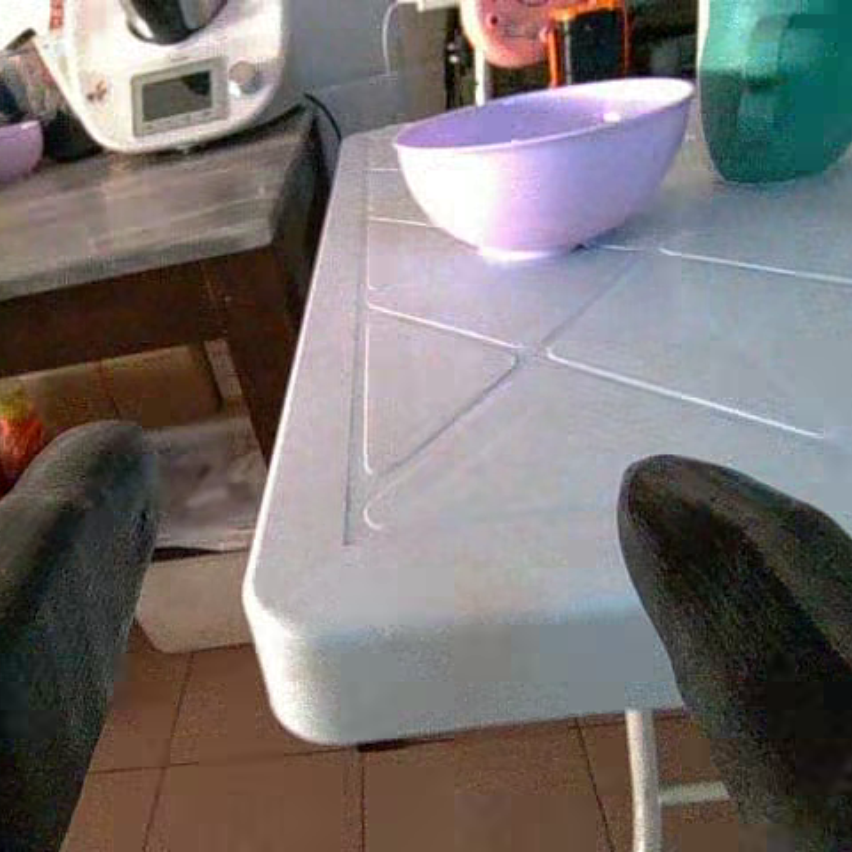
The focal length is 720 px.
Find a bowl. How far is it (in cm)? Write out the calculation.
Pixel: (524, 176)
Opposite edges: (416, 199), (679, 147)
Size in pixels = √((679 - 416)² + (199 - 147)²) = 268 px
Physical size ≈ 12.0 cm
Distance = focal length · physical size / size in pixels = 720 · 12.0 / 268 = 32.2 cm
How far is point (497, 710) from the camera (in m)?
0.176
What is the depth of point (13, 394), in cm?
120.5
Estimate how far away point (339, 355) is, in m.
0.301
